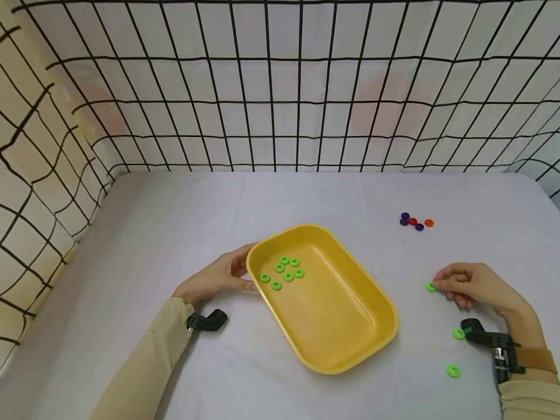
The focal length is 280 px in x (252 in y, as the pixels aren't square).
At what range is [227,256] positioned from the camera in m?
0.482

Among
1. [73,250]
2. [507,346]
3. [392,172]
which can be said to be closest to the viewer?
[507,346]

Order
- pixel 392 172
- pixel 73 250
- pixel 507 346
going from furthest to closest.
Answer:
1. pixel 392 172
2. pixel 73 250
3. pixel 507 346

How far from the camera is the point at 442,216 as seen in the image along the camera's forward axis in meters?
0.585

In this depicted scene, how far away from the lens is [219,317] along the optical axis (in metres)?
0.441

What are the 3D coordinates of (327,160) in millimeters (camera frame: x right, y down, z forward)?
(111, -129, 659)

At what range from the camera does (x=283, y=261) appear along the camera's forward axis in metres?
0.522

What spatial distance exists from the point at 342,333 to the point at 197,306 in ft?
0.779

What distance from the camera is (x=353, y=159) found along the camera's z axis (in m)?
0.653

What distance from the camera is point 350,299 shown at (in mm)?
469

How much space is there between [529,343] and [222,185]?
2.033 feet

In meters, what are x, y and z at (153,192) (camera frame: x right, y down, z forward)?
(-0.293, -0.045, 0.657)

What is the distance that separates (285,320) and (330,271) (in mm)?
121

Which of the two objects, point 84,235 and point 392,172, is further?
point 392,172

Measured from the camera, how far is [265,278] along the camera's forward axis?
19.73 inches

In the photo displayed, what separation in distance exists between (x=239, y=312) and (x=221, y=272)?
81 mm

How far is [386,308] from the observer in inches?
17.88

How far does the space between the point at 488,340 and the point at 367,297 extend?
0.578ft

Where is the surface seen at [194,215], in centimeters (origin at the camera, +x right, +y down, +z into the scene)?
(-18.8, 1.4, 62.2)

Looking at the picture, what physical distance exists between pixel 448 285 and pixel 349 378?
232 millimetres

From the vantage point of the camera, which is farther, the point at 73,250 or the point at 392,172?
the point at 392,172

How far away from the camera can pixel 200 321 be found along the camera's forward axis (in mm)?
425
